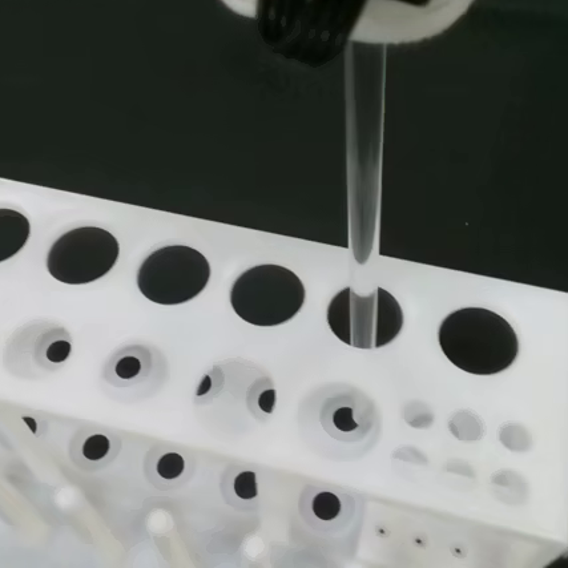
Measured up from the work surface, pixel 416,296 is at 86 mm.
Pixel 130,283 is 85 mm above the work surface.
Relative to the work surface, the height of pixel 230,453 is 84 mm.
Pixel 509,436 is 85 mm above the work surface.
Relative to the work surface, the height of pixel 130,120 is 0 mm.
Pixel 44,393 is 84 mm above the work surface.
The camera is 292 mm above the work surface.
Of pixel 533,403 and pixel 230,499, pixel 533,403 is higher.
